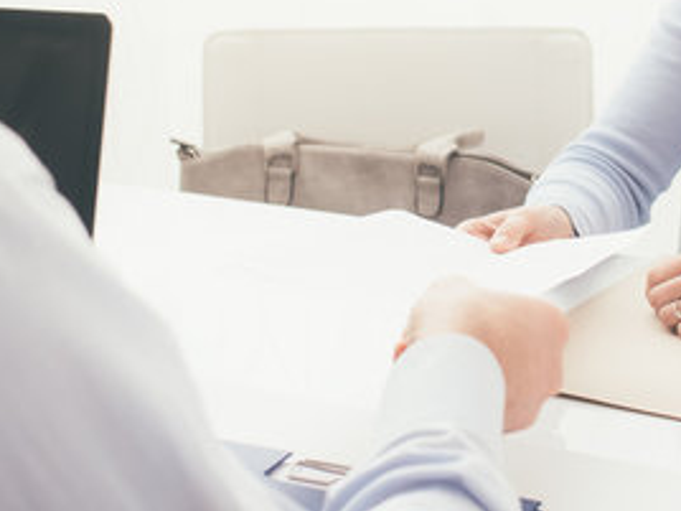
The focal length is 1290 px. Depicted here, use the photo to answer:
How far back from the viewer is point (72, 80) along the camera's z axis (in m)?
0.98

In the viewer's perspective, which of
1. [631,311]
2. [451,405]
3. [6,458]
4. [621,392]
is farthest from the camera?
[631,311]

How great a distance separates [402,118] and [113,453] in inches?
53.4

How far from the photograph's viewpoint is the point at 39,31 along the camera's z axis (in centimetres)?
98

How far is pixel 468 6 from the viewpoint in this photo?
2697mm

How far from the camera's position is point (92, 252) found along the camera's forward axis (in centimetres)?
43

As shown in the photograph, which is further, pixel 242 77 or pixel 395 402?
pixel 242 77

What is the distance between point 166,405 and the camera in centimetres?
41

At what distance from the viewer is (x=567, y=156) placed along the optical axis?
150 centimetres

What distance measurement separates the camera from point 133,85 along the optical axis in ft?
9.51

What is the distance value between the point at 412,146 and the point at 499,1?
104 centimetres

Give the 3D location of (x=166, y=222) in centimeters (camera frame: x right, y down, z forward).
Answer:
(-20, -4, 147)

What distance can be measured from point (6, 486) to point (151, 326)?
8 cm

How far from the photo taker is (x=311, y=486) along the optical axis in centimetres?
79

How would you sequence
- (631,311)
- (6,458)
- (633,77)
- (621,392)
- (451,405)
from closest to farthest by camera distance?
(6,458) → (451,405) → (621,392) → (631,311) → (633,77)

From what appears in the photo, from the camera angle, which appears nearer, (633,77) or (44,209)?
(44,209)

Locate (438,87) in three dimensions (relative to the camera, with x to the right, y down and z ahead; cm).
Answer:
(13, -22, 170)

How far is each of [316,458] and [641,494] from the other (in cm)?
21

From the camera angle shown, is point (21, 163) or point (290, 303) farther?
point (290, 303)

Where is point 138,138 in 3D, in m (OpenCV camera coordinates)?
(-0.45, -0.26, 2.92)

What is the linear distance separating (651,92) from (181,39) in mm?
1590

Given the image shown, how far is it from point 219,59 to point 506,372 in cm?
117

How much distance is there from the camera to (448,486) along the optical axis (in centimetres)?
56
